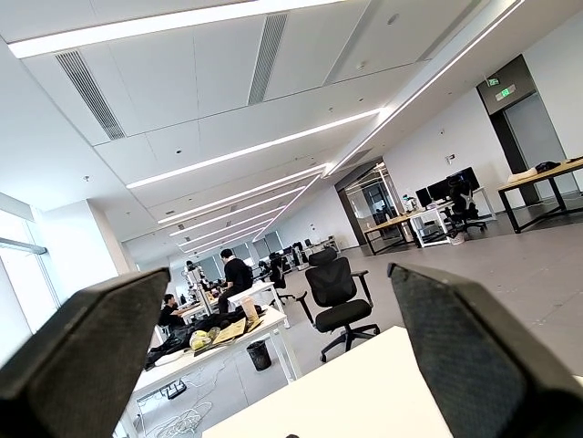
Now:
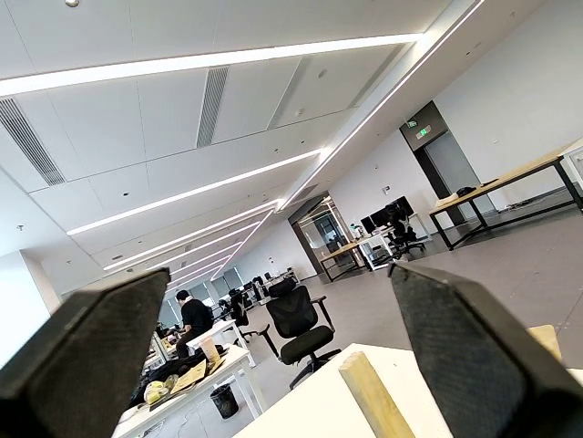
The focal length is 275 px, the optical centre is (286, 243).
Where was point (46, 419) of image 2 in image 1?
on the gripper
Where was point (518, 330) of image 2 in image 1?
on the gripper
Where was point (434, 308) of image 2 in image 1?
on the gripper
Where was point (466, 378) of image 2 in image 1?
on the gripper
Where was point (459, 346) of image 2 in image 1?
on the gripper
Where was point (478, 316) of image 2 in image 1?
on the gripper
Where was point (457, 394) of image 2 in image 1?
on the gripper
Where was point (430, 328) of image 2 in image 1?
on the gripper
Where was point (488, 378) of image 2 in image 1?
on the gripper
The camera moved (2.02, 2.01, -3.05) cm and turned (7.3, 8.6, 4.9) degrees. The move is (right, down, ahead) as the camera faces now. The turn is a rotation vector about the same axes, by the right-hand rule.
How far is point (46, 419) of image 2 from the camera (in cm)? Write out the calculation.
Same point in image 1: it moves with the camera, so can't triangulate
Depth by eye ≈ 5.3 cm
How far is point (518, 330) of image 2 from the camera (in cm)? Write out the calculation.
Same point in image 1: it moves with the camera, so can't triangulate
Depth by eye ≈ 5.7 cm
